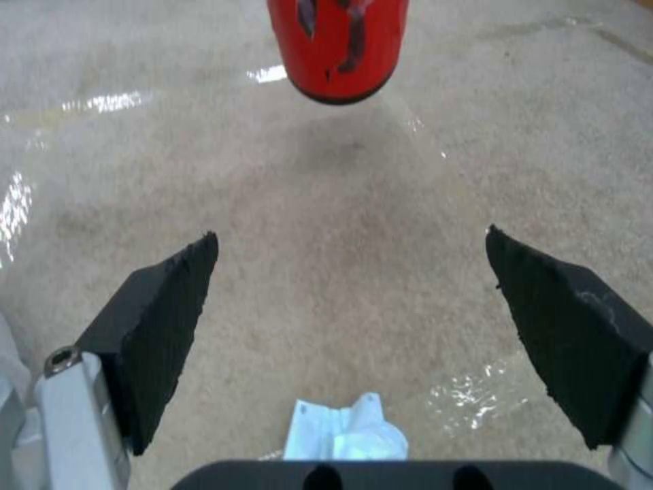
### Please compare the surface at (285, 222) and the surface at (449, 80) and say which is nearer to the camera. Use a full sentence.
Weighing the surface at (285, 222) against the surface at (449, 80) for camera distance, the nearer is the surface at (285, 222).

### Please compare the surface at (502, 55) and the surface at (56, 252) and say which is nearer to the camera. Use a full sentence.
Weighing the surface at (502, 55) against the surface at (56, 252) for camera distance, the nearer is the surface at (56, 252).

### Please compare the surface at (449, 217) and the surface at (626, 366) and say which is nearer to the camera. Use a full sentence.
Weighing the surface at (449, 217) against the surface at (626, 366) for camera distance, the nearer is the surface at (626, 366).

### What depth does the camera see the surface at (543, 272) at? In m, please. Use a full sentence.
From the lens, the surface at (543, 272) is about 0.097 m away.

